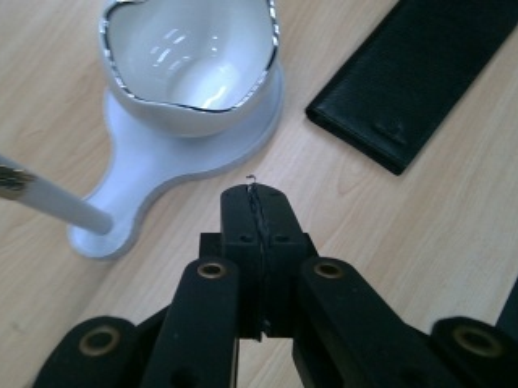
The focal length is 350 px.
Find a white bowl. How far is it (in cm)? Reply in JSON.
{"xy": [190, 60], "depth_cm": 32.4}
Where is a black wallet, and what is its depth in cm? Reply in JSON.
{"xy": [423, 76], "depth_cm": 29.0}
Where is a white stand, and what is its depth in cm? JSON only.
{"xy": [149, 172], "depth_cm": 30.2}
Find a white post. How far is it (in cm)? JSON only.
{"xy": [54, 201], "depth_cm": 22.1}
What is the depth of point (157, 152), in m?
0.307
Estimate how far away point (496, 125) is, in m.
0.281
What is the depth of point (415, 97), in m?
0.285
